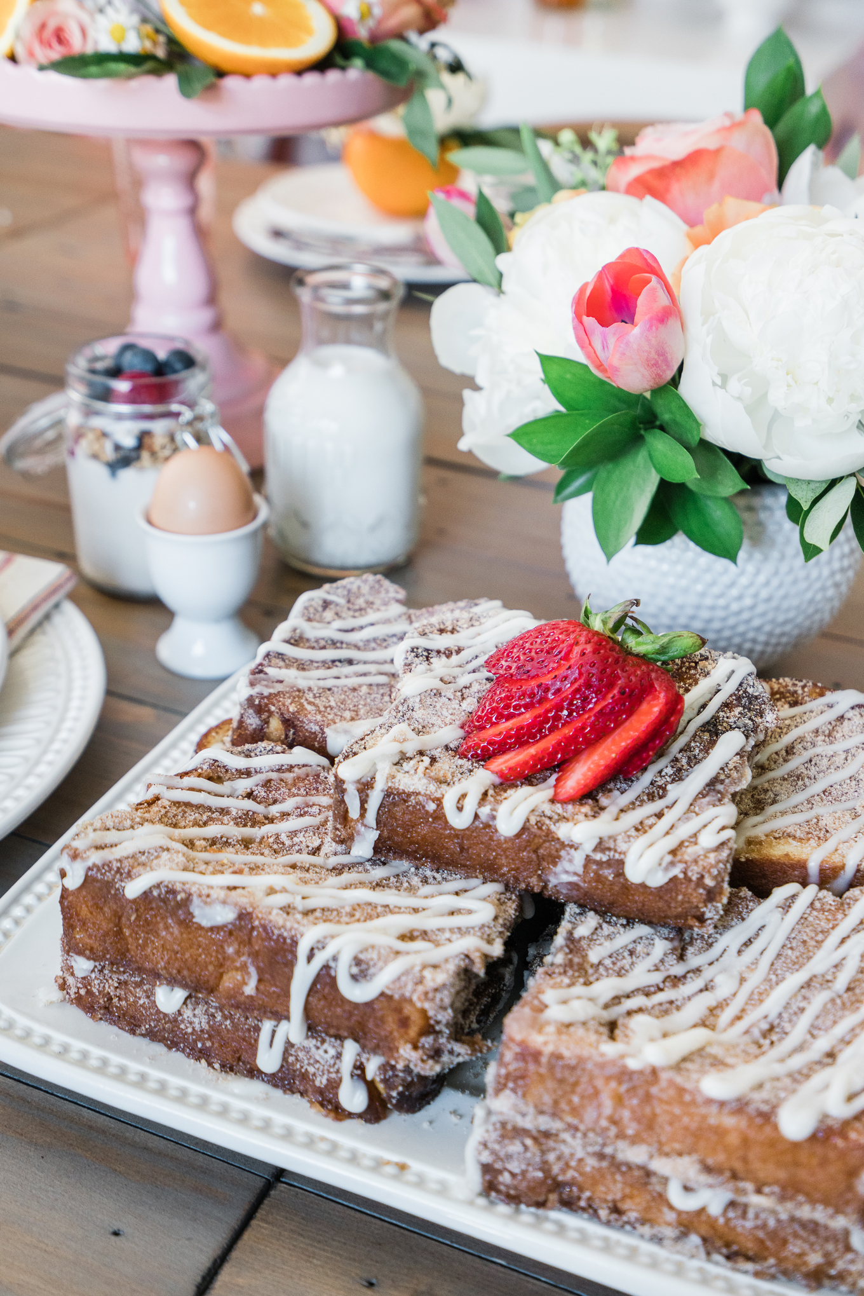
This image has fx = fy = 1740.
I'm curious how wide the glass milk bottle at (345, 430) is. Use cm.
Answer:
I'd say 5.9 cm.
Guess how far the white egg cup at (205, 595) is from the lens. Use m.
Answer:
0.616 m or so.
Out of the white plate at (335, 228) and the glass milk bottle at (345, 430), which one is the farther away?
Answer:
It would be the white plate.
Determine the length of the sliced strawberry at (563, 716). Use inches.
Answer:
Best guess, 2.2 in.
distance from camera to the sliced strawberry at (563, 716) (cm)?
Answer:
Estimated at 48.4 cm.
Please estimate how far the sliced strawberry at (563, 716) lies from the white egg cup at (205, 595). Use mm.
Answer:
~180 mm
